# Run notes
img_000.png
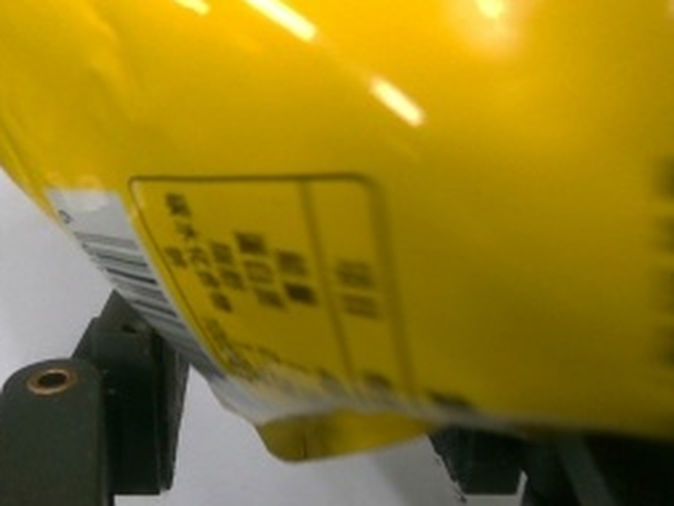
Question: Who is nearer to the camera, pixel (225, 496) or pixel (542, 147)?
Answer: pixel (542, 147)

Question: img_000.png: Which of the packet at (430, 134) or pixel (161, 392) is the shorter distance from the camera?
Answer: packet at (430, 134)

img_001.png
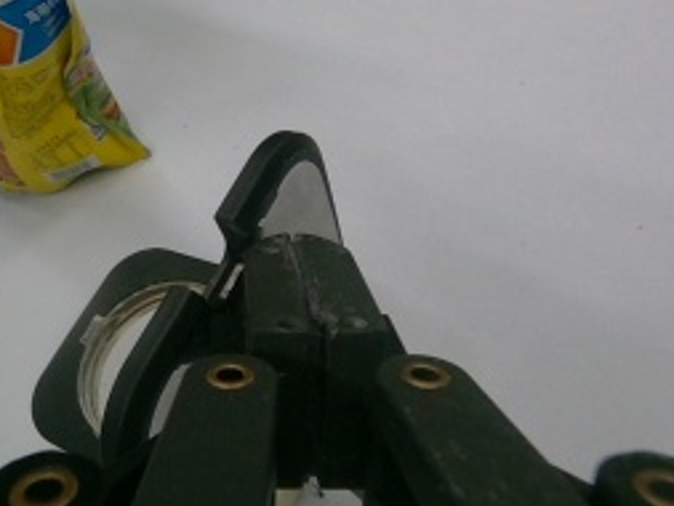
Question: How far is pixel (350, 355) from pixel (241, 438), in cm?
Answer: 2.6

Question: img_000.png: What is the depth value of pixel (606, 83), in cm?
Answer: 4.9

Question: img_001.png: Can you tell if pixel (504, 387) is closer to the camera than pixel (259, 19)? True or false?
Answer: True.

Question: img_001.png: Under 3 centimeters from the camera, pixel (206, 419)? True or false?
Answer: False.

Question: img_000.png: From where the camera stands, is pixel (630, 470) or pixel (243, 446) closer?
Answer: pixel (630, 470)

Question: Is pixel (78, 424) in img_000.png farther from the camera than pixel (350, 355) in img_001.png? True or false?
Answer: False.

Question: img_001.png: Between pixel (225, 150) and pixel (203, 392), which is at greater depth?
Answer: pixel (225, 150)

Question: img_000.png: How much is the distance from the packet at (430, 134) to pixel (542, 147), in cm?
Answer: 0.9

